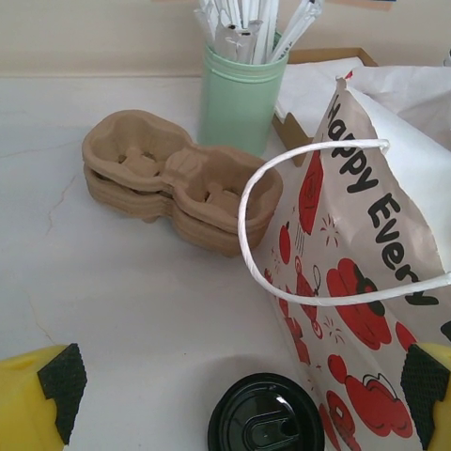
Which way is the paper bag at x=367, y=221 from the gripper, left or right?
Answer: Right.
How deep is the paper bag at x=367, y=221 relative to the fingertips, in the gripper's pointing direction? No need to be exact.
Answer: About 0.11 metres.
